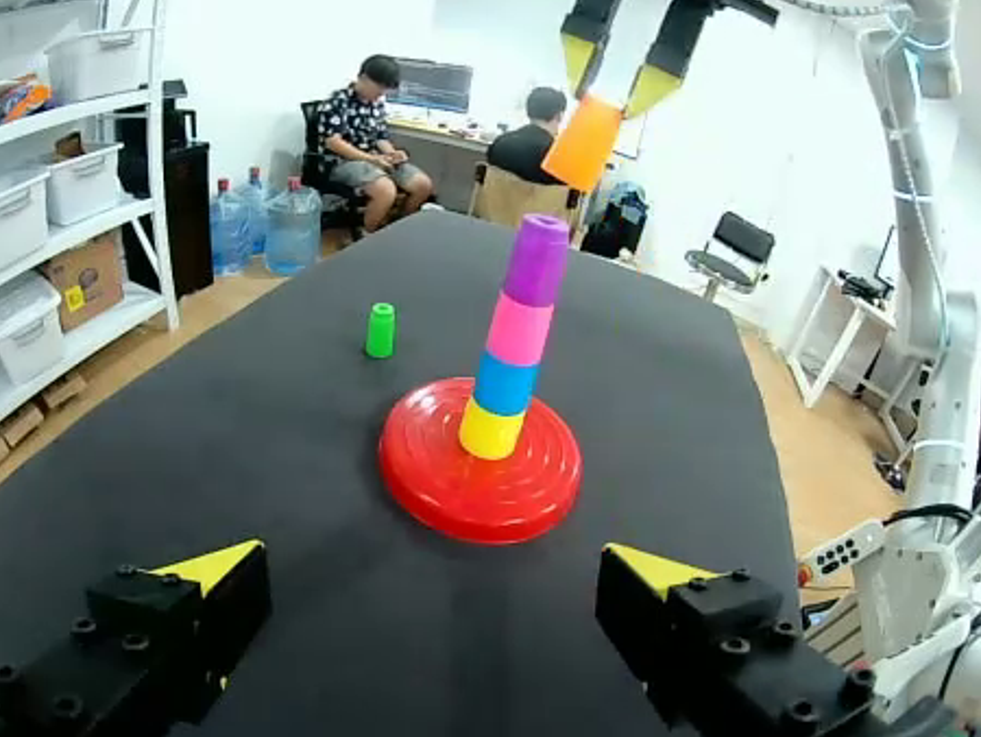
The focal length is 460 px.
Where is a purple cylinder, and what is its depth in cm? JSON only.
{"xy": [543, 236], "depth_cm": 26.7}
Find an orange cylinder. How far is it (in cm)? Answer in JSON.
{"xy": [580, 149], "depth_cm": 21.3}
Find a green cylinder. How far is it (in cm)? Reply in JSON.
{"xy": [382, 312], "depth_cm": 46.4}
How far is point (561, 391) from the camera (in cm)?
49.3
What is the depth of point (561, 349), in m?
0.565
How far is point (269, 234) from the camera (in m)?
2.028
